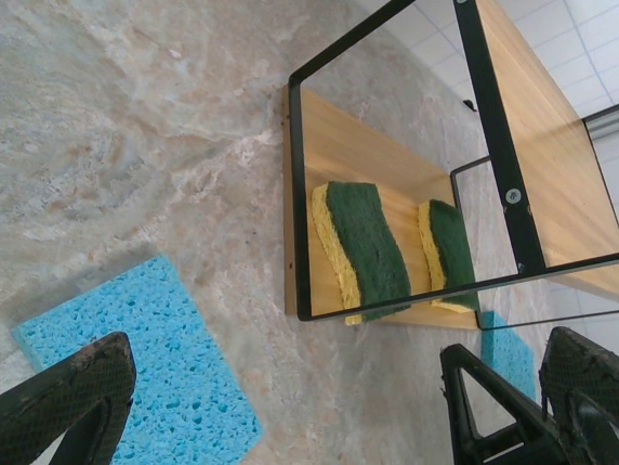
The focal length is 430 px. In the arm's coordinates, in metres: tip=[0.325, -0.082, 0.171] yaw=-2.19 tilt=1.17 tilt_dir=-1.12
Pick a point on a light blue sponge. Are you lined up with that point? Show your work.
Light blue sponge: at (193, 415)
Spot straight below the gripper: (73, 386)
Gap right in the image ≈ 0.056 m
Gap up in the image ≈ -0.012 m
Image right, in the arm's axes = (cos(yaw), sin(yaw)) = (cos(-2.19), sin(-2.19)) = (-0.580, -0.814)
Image up, in the arm's axes = (-sin(yaw), cos(yaw)) = (0.814, -0.580)
Move = gap right × image right + gap up × image up = 0.056 × (-0.580, -0.814) + (-0.012) × (0.814, -0.580) = (-0.042, -0.039) m
New position = tip + move = (0.325, -0.082) + (-0.042, -0.039) = (0.283, -0.121) m
Length of the move = √((-0.042)² + (-0.039)²) = 0.057 m
Lined up (within 0.02 m)? 0.057 ≥ 0.02, so no
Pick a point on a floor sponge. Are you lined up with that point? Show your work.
Floor sponge: at (363, 253)
Spot straight below the gripper: (73, 386)
Gap right in the image ≈ 0.173 m
Gap up in the image ≈ 0.102 m
Image right, in the arm's axes = (cos(yaw), sin(yaw)) = (cos(-2.19), sin(-2.19)) = (-0.580, -0.814)
Image up, in the arm's axes = (-sin(yaw), cos(yaw)) = (0.814, -0.580)
Move = gap right × image right + gap up × image up = 0.173 × (-0.580, -0.814) + 0.102 × (0.814, -0.580) = (-0.017, -0.200) m
New position = tip + move = (0.325, -0.082) + (-0.017, -0.200) = (0.308, -0.282) m
Length of the move = √((-0.017)² + (-0.200)²) = 0.201 m
Lined up (within 0.02 m)? 0.201 ≥ 0.02, so no
